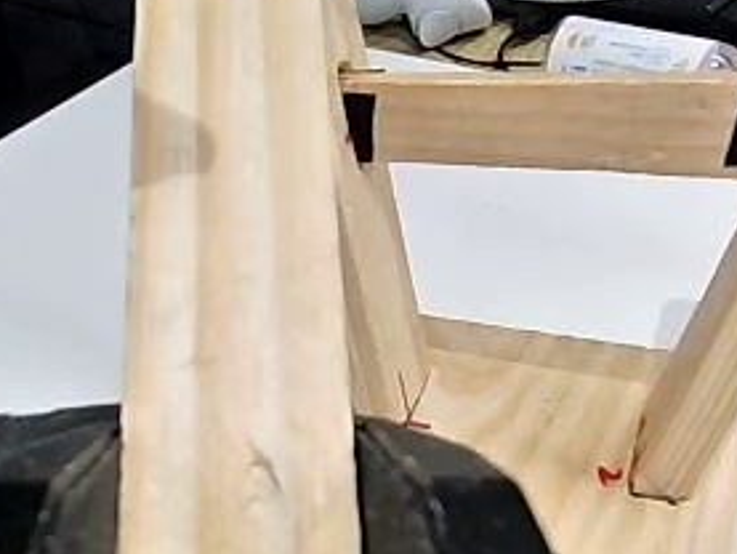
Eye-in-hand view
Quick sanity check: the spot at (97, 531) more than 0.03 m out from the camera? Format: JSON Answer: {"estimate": true}
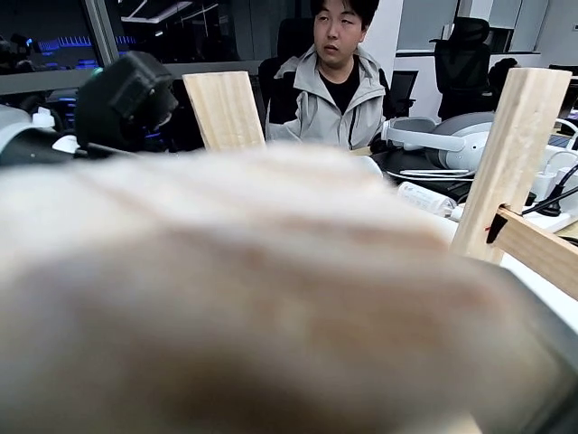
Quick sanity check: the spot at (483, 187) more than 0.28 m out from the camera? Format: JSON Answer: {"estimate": false}
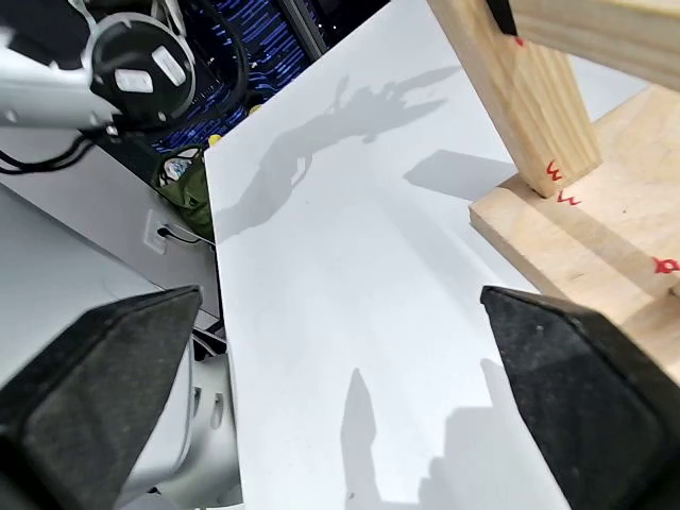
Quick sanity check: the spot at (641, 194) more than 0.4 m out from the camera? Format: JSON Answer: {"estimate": false}
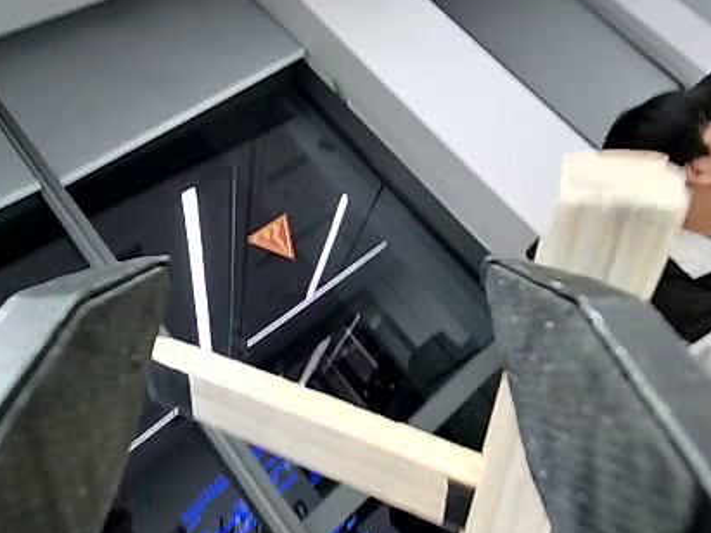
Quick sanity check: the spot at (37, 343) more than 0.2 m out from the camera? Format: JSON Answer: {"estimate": false}
